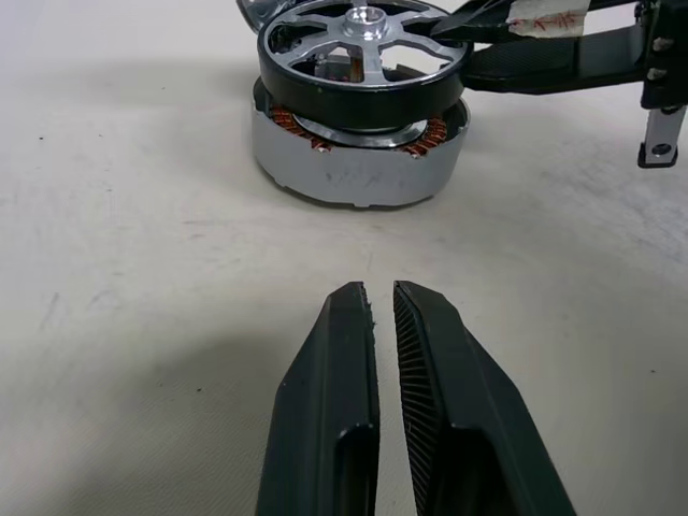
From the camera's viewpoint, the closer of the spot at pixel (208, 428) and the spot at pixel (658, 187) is the spot at pixel (208, 428).
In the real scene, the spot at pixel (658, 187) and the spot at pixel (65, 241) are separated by 26 centimeters, point to point.
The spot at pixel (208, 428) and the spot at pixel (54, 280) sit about 7 centimeters from each other.
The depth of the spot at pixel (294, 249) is 15 centimeters.
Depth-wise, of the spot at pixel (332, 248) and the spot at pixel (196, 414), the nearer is the spot at pixel (196, 414).
